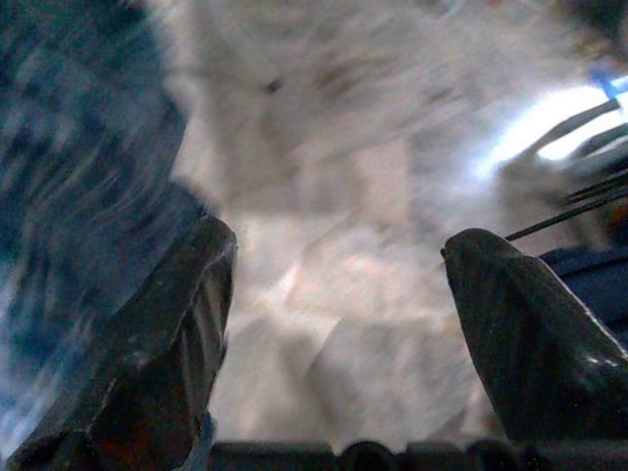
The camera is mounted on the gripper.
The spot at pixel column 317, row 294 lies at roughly 37.7 in from the camera.
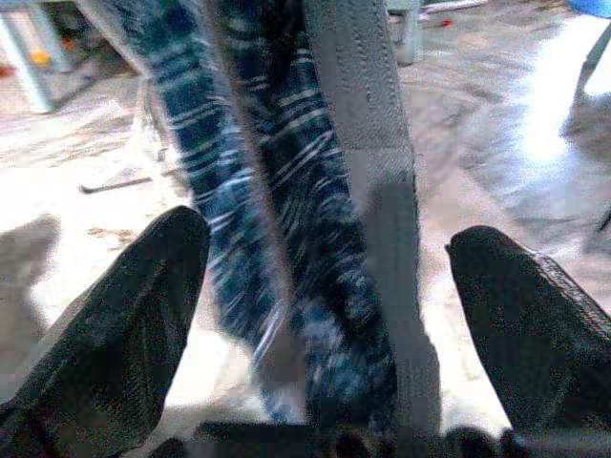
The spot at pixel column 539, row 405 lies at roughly 2.6 in from the camera.
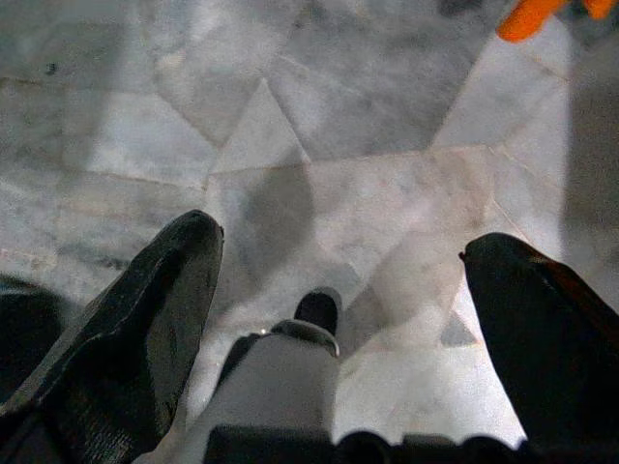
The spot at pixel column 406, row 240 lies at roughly 24.5 in from the camera.
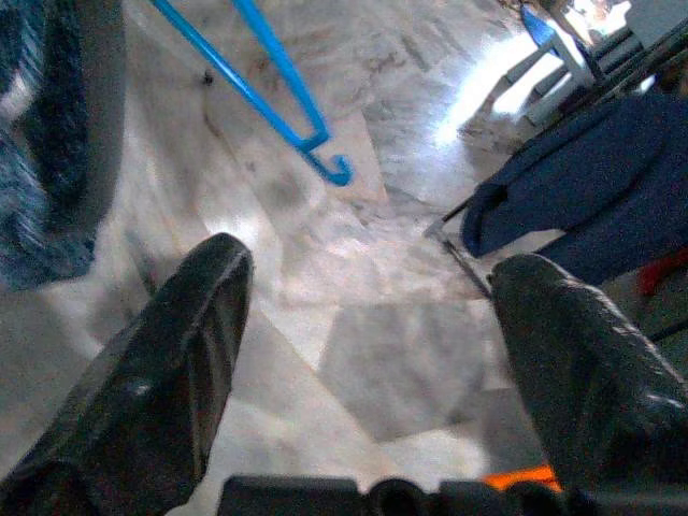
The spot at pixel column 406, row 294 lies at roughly 43.3 in from the camera.
